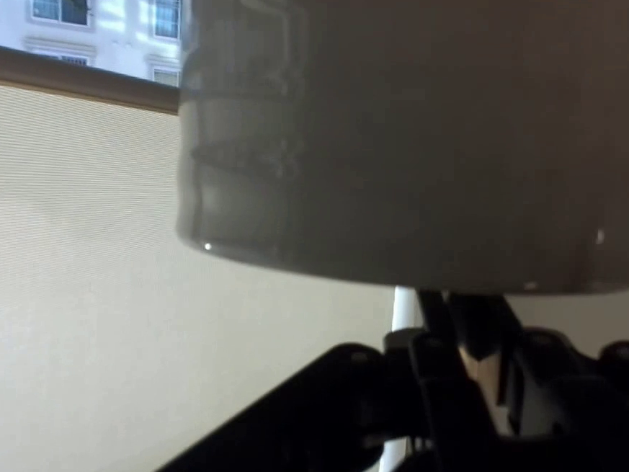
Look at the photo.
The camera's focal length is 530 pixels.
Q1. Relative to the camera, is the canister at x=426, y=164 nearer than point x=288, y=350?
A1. Yes

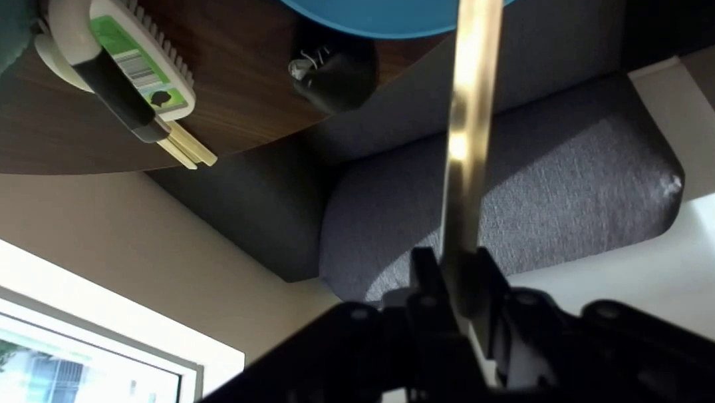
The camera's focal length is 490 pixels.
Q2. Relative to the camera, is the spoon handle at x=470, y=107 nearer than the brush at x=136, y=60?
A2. Yes

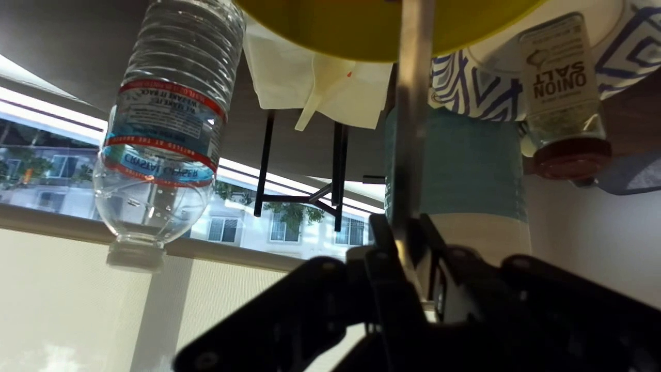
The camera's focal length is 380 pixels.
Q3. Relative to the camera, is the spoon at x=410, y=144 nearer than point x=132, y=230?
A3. Yes

